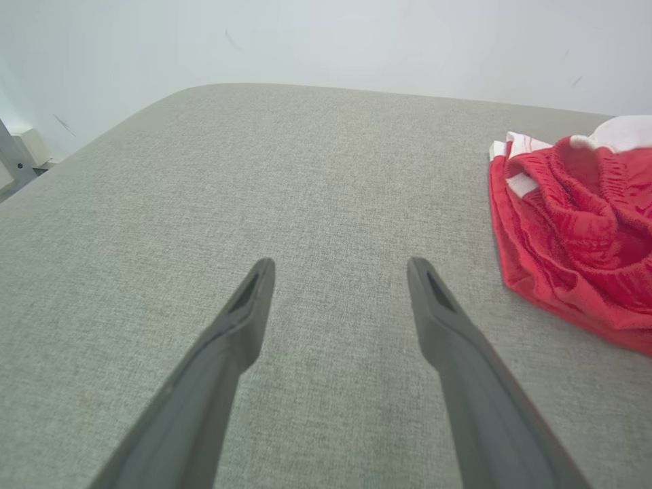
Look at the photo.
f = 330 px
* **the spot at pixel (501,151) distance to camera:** 25.1 cm
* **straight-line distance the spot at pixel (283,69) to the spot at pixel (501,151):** 48.3 cm
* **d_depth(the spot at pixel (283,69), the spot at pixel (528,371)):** 46.4 cm
